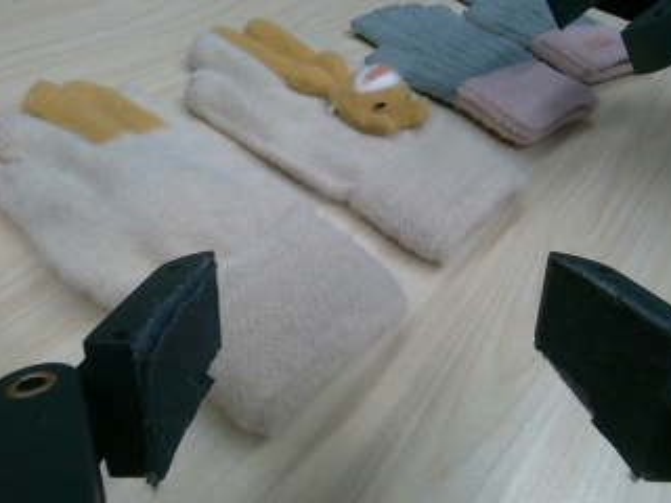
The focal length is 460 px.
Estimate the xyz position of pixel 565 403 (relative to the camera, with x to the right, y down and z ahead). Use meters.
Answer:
(0.079, 0.052, 0.155)

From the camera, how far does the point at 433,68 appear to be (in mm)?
276

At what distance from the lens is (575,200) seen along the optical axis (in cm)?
22.7

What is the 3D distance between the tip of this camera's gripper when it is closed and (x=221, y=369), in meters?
0.05

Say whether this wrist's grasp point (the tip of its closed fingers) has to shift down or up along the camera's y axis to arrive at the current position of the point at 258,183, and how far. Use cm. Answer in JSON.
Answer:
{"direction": "up", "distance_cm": 3.8}

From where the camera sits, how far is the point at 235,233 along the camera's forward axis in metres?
0.17

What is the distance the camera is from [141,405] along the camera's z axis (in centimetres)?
6.5

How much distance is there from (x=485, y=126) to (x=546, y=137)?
37 mm

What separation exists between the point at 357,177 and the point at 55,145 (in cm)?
13.3

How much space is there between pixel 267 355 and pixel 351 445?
39mm

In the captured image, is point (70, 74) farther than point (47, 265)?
Yes

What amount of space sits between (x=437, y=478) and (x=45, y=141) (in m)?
0.21

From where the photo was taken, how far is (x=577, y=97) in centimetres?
25.9

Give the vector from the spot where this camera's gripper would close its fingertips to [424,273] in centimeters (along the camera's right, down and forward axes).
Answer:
(2.6, 0.1, 7.3)

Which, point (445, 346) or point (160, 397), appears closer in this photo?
point (160, 397)

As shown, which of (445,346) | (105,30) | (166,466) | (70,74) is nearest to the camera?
(166,466)

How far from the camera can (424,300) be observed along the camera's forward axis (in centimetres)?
17.7

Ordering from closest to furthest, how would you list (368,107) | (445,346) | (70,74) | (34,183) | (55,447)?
(55,447) < (445,346) < (34,183) < (368,107) < (70,74)

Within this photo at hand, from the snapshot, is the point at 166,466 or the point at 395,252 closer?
the point at 166,466

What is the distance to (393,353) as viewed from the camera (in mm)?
161

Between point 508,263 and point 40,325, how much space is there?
0.18 m

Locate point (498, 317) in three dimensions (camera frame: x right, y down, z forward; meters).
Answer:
(0.063, 0.026, 0.175)

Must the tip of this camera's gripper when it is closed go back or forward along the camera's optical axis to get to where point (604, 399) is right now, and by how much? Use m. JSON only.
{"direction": "back", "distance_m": 0.035}

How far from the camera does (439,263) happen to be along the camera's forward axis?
19.0 centimetres

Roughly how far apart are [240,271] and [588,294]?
10.5cm

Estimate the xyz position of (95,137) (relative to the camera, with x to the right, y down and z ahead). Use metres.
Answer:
(-0.105, -0.050, 0.199)

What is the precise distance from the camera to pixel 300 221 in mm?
178
